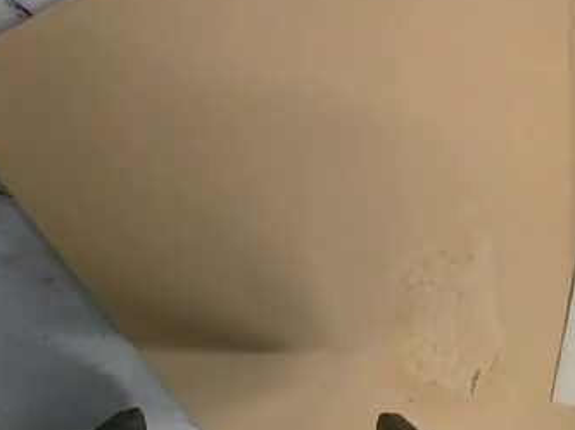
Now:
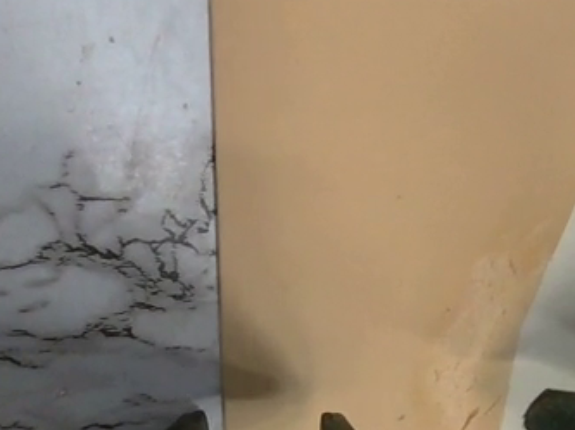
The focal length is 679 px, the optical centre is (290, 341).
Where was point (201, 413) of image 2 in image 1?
on the gripper
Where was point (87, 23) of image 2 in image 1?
out of view
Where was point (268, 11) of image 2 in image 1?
out of view
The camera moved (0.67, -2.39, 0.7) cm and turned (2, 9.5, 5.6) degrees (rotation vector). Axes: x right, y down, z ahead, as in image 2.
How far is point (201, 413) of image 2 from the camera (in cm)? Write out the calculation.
Same point in image 1: it moves with the camera, so can't triangulate
Depth by eye ≈ 14.5 cm
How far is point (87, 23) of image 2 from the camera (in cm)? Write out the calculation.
Same point in image 1: out of view, so can't triangulate
Depth by eye ≈ 9.1 cm
